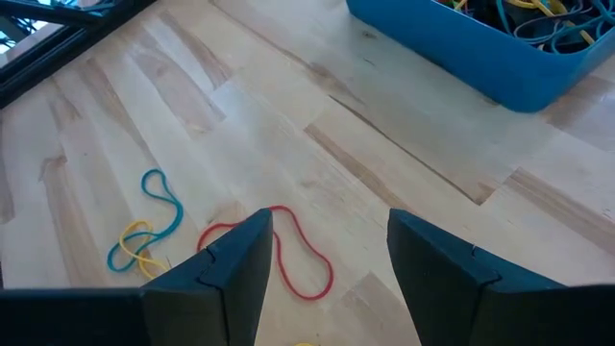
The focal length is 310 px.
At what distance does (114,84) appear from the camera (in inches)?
16.84

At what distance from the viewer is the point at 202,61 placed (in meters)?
0.398

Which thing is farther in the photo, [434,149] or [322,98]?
[322,98]

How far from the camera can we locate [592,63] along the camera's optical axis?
217mm

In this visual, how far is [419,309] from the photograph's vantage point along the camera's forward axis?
0.085 m

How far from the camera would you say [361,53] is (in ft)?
1.072

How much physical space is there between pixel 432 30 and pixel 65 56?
54.0 centimetres

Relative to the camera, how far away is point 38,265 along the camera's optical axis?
0.305 m

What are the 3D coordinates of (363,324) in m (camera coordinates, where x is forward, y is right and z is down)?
(0.205, 0.038, 0.101)

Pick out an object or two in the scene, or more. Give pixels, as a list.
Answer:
- red band [293, 259]

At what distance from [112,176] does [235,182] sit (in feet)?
0.502

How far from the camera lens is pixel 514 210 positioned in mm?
213

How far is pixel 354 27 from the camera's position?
350 millimetres

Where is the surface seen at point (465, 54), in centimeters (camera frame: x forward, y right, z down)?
(24.6, 12.7, -9.3)

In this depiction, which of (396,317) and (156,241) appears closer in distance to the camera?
(396,317)

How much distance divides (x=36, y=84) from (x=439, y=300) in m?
0.636

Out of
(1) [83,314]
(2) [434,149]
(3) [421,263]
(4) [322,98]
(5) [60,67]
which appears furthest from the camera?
(5) [60,67]

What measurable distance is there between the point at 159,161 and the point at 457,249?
319 millimetres
